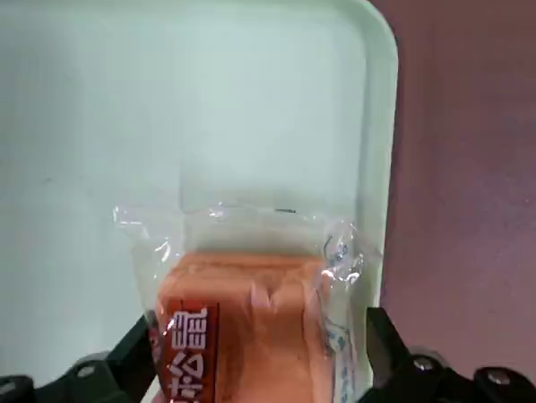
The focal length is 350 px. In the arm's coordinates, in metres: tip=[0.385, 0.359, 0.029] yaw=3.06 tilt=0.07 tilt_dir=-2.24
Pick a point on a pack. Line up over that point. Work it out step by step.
Pack: pixel (251, 322)
Where the gripper would land: (268, 310)
Gap right in the picture: about -0.006 m
Gap up in the picture: about 0.005 m, ignoring height (the point only appears below the landing spot because of the viewpoint)
Picture right, in the arm's axes = (cos(yaw), sin(yaw)) = (cos(3.06), sin(3.06)) = (-0.997, 0.082)
Picture up, in the arm's axes = (-sin(yaw), cos(yaw)) = (-0.082, -0.997)
Move = gap right * picture right + gap up * picture up = -0.006 * (-0.997, 0.082) + 0.005 * (-0.082, -0.997) = (0.006, -0.005) m
Target = tip + move = (0.385, 0.359) + (0.006, -0.005) = (0.391, 0.354) m
Distance to move = sqrt(0.006^2 + (-0.005)^2) = 0.008 m
Lined up before the move (within 0.02 m)? 0.008 < 0.02, so yes
